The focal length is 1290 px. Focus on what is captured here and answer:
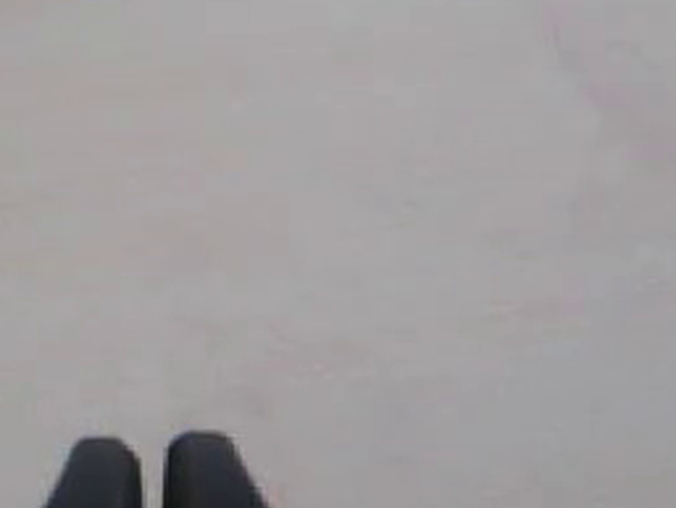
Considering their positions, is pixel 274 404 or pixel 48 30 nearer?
pixel 274 404

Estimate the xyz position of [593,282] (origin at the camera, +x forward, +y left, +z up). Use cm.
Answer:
(35.9, -6.7, -0.7)

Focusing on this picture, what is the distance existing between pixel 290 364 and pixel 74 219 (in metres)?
0.10

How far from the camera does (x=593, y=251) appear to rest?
367mm

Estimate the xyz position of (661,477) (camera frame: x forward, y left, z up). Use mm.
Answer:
(309, -71, -50)

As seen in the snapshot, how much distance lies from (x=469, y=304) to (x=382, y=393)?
0.129 feet

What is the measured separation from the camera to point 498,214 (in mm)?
383

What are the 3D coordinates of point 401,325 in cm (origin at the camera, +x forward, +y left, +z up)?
(35.2, -1.6, -1.9)

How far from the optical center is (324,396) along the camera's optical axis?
334 mm

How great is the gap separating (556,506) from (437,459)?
0.03 metres

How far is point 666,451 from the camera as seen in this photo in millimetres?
314

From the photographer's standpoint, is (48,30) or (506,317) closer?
(506,317)

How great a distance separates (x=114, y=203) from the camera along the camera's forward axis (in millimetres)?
401

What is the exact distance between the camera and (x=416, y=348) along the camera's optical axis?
1.131 feet

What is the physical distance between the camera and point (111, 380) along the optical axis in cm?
34.3

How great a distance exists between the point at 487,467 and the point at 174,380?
8.3 cm

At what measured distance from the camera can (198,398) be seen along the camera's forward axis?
1.104ft

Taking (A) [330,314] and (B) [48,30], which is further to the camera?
(B) [48,30]

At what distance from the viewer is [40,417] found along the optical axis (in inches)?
13.20

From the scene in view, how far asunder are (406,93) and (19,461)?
18.4 cm
